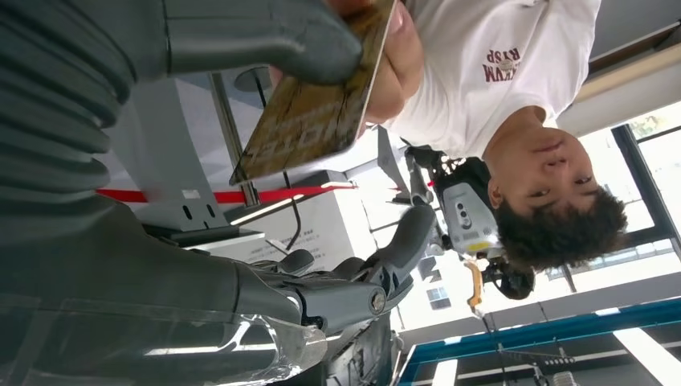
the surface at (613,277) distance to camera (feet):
14
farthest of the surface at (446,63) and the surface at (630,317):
surface at (630,317)
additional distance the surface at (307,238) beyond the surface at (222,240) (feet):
13
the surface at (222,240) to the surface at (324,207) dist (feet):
13
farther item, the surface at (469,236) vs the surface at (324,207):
surface at (324,207)
